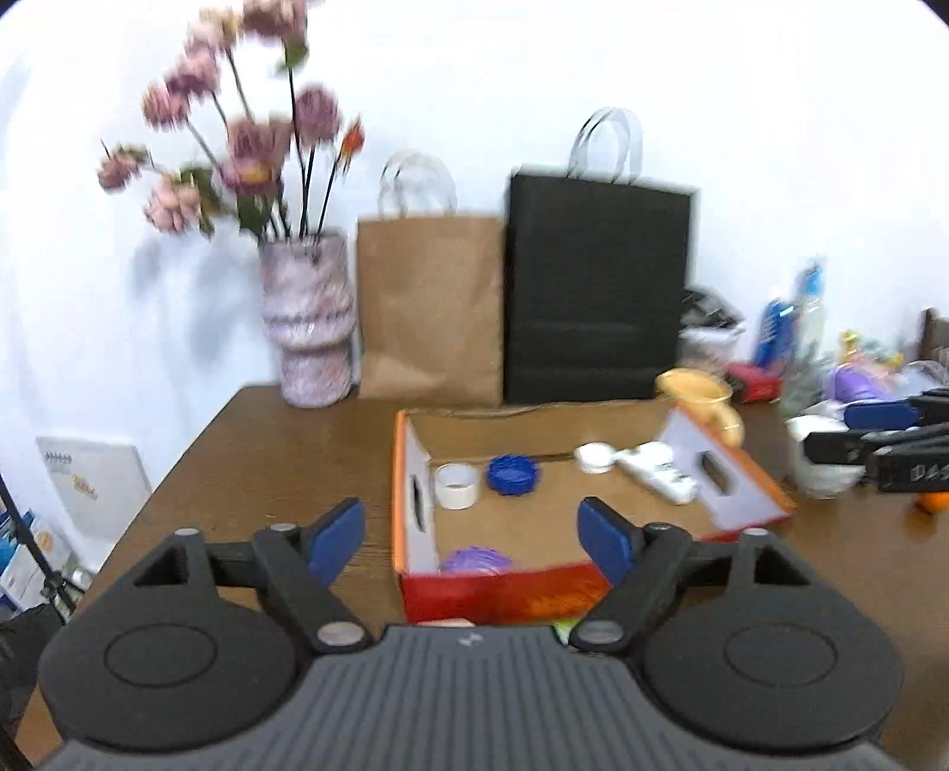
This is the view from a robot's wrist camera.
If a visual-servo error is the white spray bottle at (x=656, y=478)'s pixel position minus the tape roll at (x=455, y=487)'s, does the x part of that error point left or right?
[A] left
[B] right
B
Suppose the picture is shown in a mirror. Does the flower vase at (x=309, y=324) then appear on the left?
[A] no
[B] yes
A
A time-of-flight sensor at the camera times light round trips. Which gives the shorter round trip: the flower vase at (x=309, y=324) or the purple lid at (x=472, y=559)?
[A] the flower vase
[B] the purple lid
B
